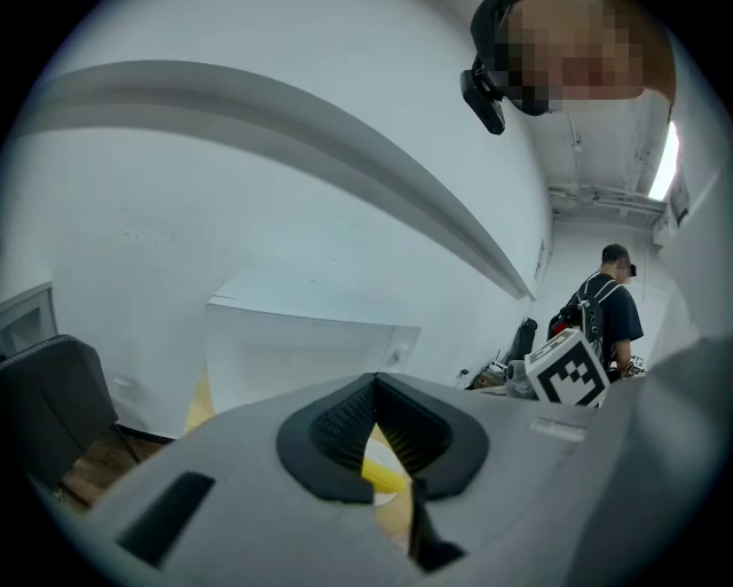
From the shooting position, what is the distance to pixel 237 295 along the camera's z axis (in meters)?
0.255

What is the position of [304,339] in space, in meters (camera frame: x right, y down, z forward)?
(-0.115, 0.085, 0.286)

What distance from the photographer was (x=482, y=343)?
156.4cm

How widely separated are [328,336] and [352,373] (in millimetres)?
117

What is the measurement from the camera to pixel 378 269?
0.718 metres

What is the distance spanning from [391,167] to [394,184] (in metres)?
0.076

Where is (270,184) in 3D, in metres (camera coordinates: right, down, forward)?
(-0.308, -0.336, 0.445)

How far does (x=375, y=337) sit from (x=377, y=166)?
63.4 cm

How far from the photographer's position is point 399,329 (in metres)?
0.391

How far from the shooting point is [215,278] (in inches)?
16.96

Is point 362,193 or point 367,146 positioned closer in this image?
point 367,146

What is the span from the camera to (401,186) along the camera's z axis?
2.193 ft

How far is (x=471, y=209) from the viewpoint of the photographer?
69.8 centimetres

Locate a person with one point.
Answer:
(607, 308)

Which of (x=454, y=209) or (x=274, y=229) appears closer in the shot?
(x=274, y=229)

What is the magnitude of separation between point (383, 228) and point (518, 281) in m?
1.819

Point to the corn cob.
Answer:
(384, 475)

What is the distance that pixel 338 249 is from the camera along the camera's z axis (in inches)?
24.03
